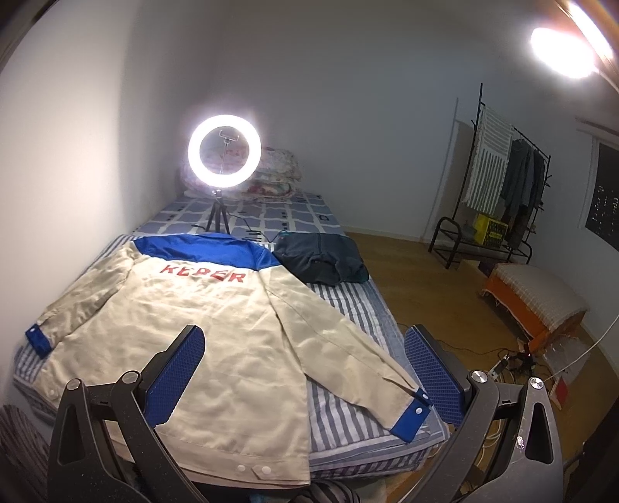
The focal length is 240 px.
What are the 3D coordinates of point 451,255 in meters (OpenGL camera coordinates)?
(1.344, -0.030, -1.853)

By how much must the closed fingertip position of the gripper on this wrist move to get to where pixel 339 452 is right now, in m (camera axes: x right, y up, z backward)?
(0.054, -0.265, -0.132)

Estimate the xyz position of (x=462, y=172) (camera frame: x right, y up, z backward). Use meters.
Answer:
(1.650, 0.832, -1.958)

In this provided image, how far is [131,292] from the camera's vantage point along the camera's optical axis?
48.3 centimetres

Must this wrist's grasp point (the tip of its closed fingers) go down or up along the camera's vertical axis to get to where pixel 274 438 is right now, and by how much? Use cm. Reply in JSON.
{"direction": "down", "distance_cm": 23.5}

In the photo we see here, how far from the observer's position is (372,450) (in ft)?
0.867

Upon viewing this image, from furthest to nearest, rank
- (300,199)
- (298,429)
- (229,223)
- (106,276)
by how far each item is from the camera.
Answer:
(300,199) → (229,223) → (106,276) → (298,429)

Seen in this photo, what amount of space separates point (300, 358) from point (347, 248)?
45.9 centimetres

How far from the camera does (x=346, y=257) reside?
734mm

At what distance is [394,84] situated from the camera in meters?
1.572

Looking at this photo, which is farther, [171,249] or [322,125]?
[322,125]

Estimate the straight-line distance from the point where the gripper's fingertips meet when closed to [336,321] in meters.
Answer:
0.418

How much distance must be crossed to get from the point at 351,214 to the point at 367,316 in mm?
1661

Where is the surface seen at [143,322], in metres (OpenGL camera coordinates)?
(-0.349, -0.153, -0.418)

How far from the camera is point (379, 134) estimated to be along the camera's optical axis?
179.8cm

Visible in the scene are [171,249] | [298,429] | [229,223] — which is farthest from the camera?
[229,223]

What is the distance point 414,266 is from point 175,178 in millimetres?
1873

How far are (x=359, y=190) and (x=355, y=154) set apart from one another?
33.2 cm

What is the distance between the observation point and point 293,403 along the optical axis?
1.071ft

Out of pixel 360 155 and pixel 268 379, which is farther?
pixel 360 155

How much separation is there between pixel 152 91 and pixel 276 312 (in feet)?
4.009

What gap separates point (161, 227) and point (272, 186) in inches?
30.55

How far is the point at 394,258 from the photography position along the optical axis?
72.33 inches

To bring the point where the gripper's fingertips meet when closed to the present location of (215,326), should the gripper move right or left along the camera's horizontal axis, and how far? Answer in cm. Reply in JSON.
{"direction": "left", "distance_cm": 18.4}

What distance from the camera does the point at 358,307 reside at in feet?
1.972

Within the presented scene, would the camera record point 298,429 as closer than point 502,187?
Yes

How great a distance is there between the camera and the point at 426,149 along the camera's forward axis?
6.135ft
